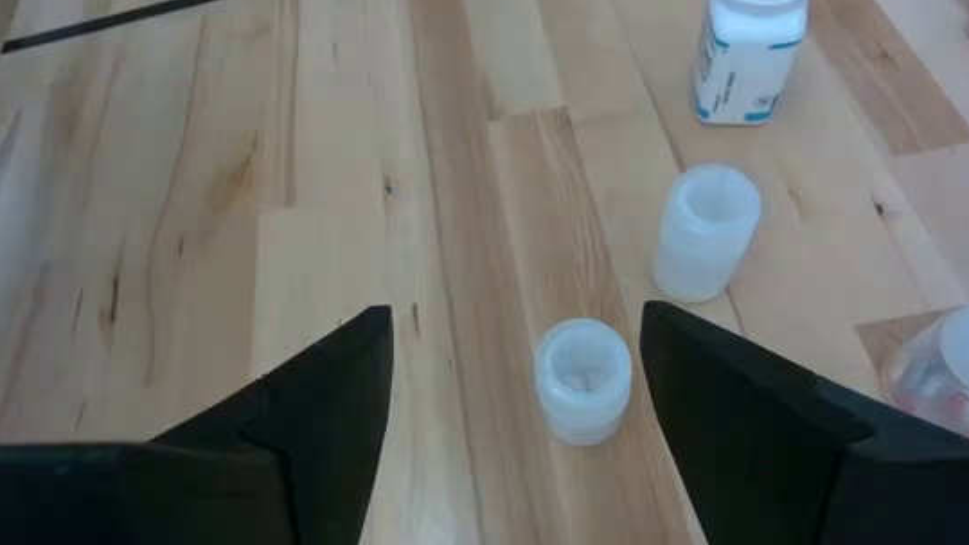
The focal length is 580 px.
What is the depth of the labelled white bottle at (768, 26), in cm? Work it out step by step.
Actual size ≈ 4.1 cm
Endpoints: (705, 10), (804, 35)
Apparent size = sqrt((804 - 705)^2 + (35 - 10)^2) = 102 px
Depth = focal length * actual size / apparent size = 580 * 4.1 / 102 = 23.3 cm
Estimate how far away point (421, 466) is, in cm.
23.8
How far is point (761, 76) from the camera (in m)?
0.260
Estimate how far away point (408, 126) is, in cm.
32.9
